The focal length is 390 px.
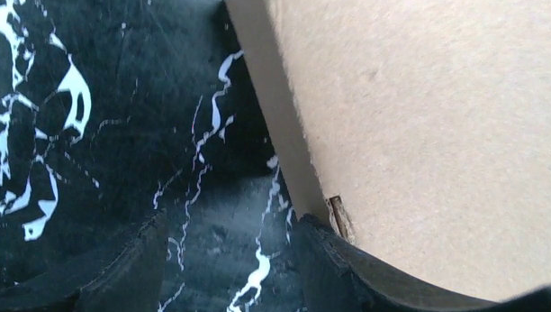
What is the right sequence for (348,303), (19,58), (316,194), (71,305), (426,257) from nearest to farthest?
(71,305) < (348,303) < (19,58) < (316,194) < (426,257)

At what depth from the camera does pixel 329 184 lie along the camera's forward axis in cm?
18.0

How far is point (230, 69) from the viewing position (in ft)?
0.512

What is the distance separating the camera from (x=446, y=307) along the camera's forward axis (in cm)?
6.4

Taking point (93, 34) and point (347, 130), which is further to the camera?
point (347, 130)

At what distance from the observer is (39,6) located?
131 mm

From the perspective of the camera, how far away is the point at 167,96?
0.153m

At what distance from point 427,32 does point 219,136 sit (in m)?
0.097

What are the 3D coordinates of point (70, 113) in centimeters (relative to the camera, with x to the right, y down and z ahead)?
(-8.0, -1.7, 14.5)

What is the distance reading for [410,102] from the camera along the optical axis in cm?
17.8

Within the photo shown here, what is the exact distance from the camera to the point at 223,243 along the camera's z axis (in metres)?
0.182

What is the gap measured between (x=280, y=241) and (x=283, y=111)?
0.219ft

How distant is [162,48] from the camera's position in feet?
0.480

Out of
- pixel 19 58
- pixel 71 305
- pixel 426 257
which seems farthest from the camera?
pixel 426 257

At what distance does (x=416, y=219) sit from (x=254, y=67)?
0.111m

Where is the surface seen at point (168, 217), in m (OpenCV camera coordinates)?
(-0.048, 0.028, 0.171)

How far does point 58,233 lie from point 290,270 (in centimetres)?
11.2

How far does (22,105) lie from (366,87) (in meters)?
0.138

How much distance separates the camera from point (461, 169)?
195 mm

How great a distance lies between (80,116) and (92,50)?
0.086ft

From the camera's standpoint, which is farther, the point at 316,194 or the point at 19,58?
the point at 316,194

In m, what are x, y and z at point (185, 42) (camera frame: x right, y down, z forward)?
(-0.034, -0.043, 0.148)

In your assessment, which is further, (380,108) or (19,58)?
(380,108)
